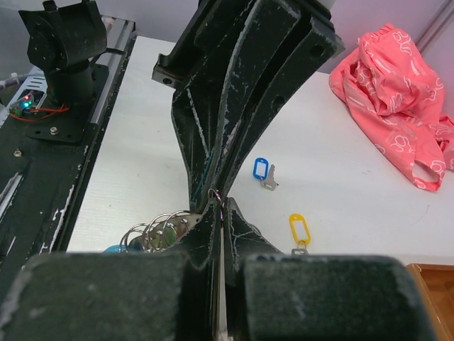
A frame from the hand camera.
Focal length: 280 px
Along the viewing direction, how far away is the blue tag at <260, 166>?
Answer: ~17.4 inches
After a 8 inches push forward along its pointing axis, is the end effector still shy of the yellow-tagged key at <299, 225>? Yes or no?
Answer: No
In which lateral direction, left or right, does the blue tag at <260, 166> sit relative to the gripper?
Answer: Right
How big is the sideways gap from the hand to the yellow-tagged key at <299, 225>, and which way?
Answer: Right by 4.1 inches
